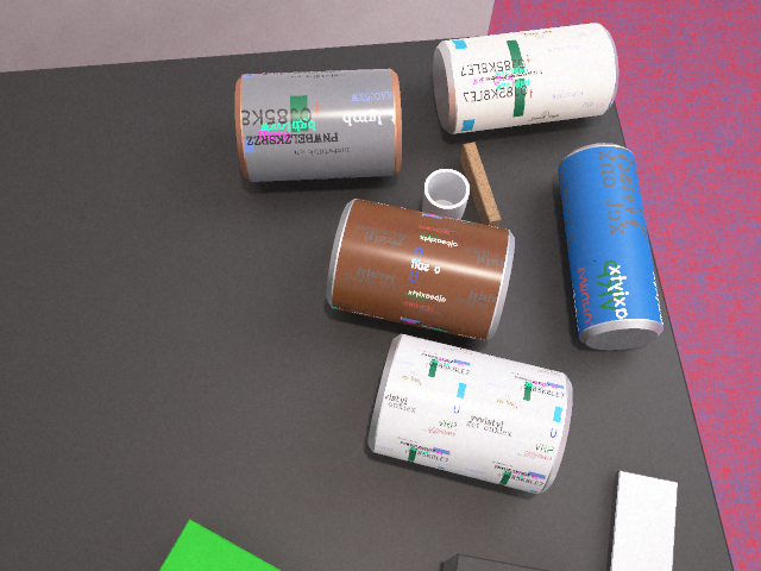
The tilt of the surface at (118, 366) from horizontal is 0 degrees.
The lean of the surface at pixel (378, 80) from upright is 72 degrees.
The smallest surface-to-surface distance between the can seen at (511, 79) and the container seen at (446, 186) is 4.0 cm.
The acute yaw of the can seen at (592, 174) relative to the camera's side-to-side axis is 88 degrees.
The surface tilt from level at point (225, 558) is 0 degrees.
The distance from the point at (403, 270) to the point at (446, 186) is 10.3 cm.
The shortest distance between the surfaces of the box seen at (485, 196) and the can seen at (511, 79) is 0.9 cm.
